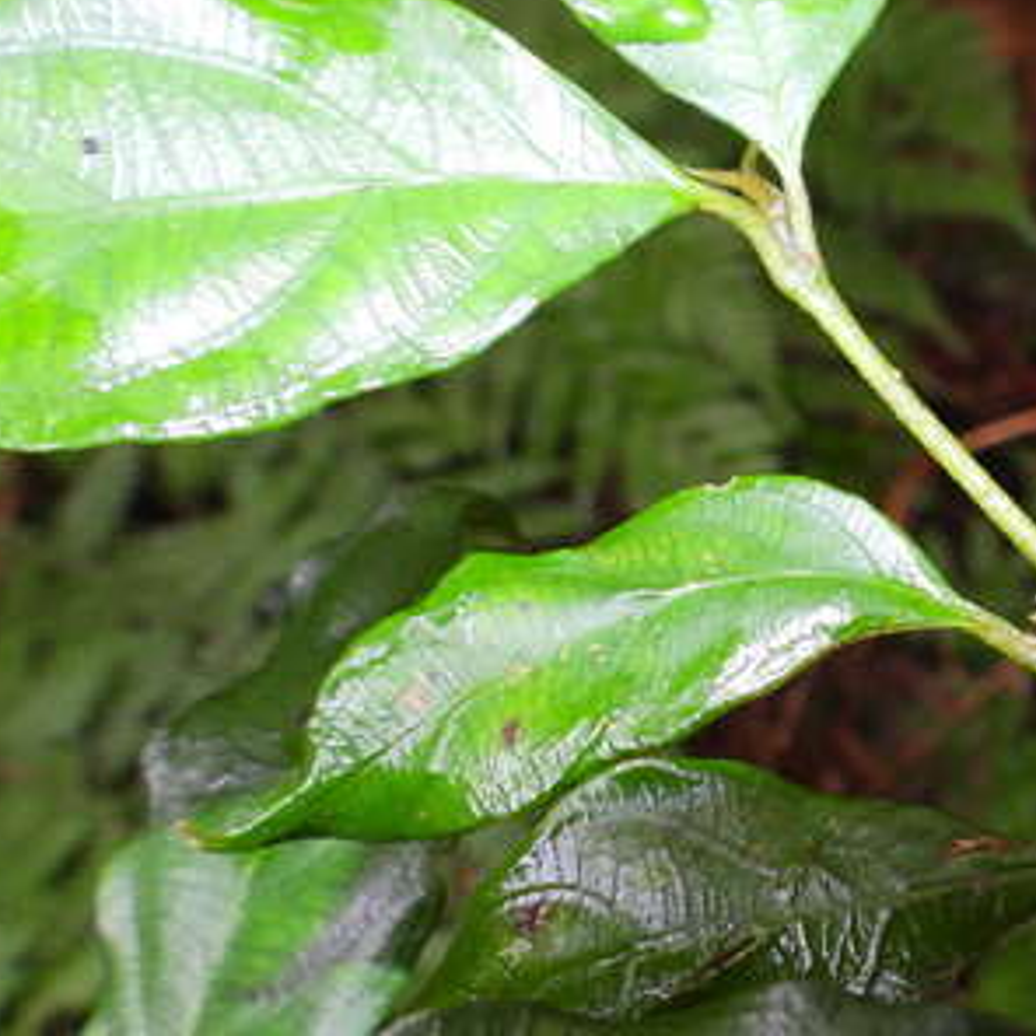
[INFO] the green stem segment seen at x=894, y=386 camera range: 21.9 centimetres
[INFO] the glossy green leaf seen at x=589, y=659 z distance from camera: 20.9 centimetres
